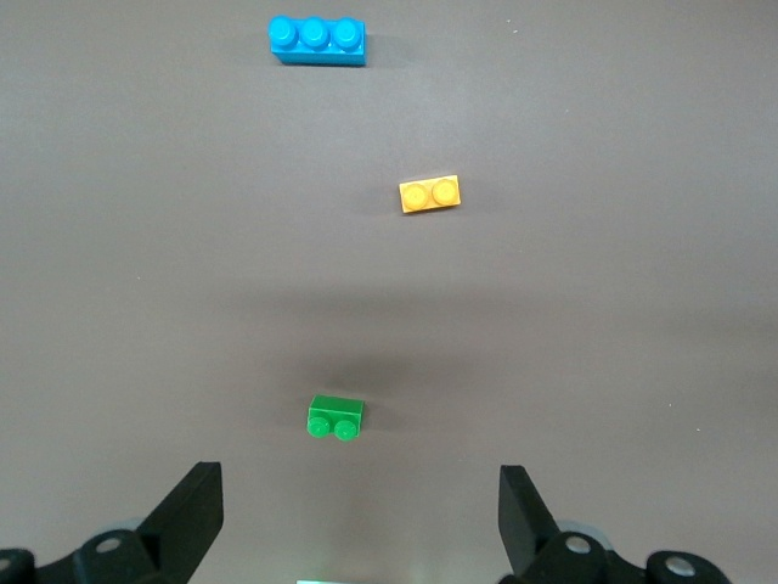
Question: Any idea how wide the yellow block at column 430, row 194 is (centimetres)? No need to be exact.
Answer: Roughly 3 centimetres.

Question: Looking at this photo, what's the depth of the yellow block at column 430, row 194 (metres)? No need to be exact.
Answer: I'd say 0.51 metres.

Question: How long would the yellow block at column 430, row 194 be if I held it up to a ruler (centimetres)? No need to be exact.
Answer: around 6 centimetres

